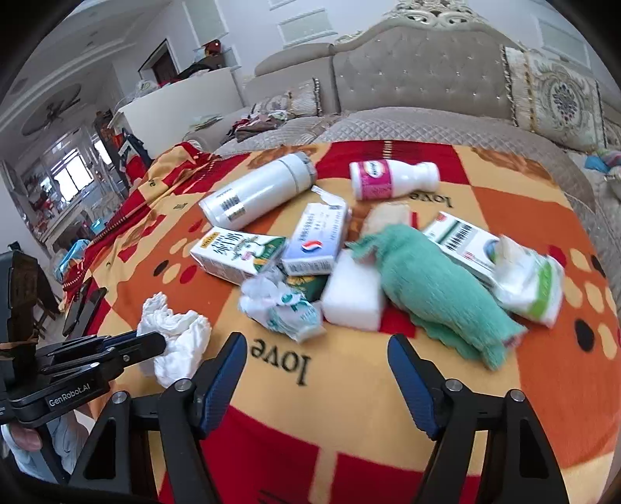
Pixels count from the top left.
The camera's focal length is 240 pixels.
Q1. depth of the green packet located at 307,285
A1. 203 mm or so.

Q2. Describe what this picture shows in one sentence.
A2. A black gripper reaches toward a pile of household items, including bottles, small boxes, a teal cloth and crumpled wrappers, on a colourful blanket in a living room.

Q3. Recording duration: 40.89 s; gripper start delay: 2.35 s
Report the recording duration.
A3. The recording duration is 40.89 s.

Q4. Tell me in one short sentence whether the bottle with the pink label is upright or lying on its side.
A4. It is lying on its side.

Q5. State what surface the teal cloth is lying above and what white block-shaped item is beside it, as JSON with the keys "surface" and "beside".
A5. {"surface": "colourful patterned blanket", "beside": "white sponge-like block"}

